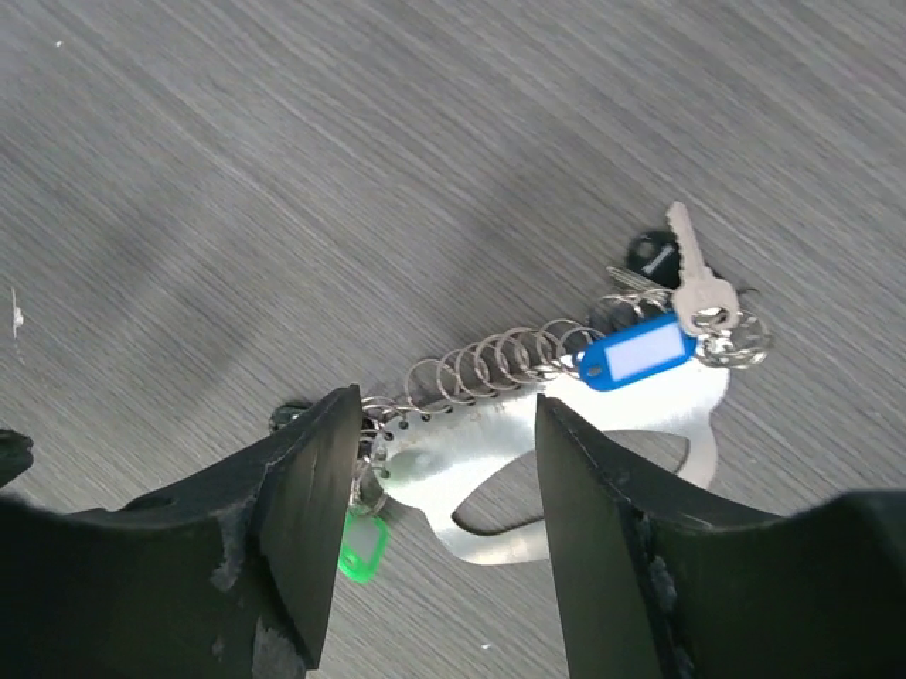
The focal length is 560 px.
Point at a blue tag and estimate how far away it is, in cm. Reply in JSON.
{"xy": [656, 345], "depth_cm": 20.8}
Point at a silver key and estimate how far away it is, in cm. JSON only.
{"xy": [705, 300], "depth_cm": 20.6}
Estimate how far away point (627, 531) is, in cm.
7.0
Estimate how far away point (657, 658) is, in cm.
6.8
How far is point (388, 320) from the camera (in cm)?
23.6
